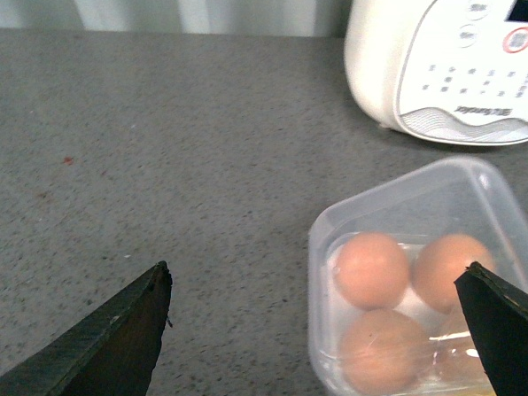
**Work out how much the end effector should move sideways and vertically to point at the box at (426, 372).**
0.052 m right / 0.069 m down.

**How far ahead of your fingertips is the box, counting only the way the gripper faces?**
0.016 m.

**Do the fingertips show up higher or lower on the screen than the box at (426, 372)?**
Higher.

